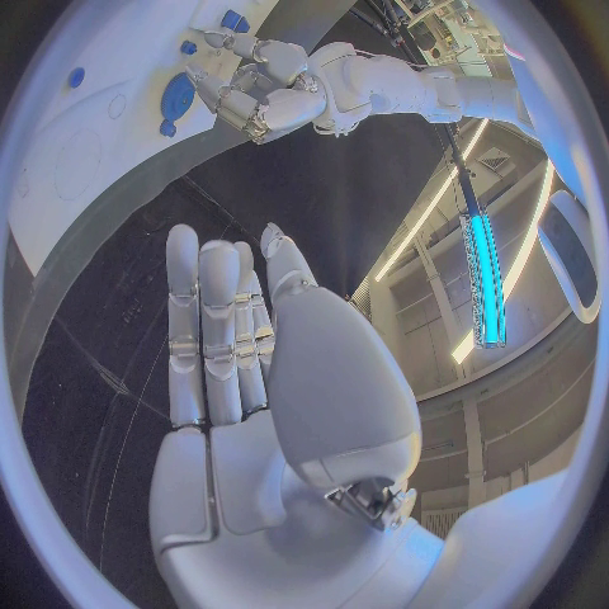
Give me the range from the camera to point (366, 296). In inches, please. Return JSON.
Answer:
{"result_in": 72.7}
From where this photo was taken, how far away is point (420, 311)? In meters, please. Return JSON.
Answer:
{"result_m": 2.229}
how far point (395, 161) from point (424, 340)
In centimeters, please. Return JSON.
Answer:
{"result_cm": 204.7}
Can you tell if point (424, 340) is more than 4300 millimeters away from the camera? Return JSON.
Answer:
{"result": false}
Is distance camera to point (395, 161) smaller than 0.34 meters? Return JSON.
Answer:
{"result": false}
